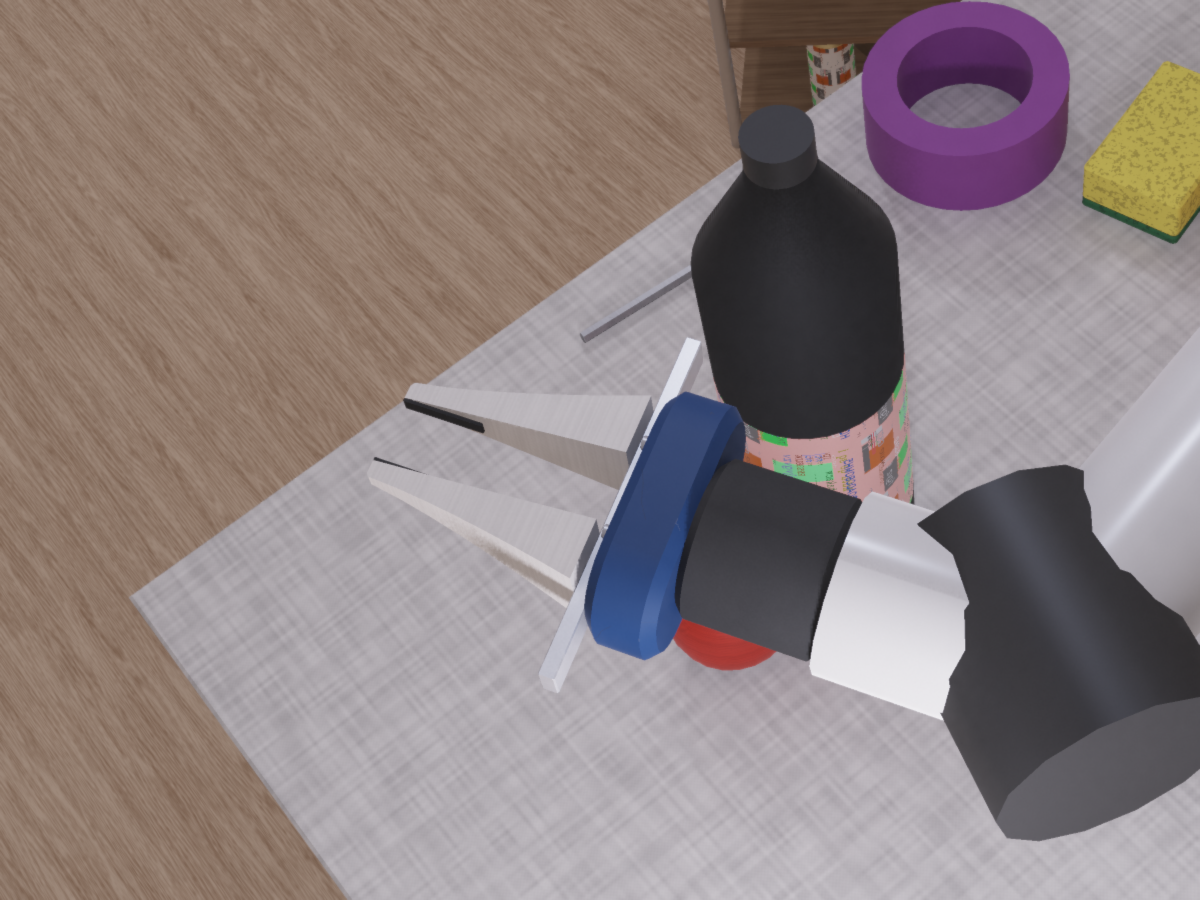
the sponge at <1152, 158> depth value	109 centimeters
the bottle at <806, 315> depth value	82 centimeters
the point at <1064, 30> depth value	119 centimeters
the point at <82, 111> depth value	259 centimeters
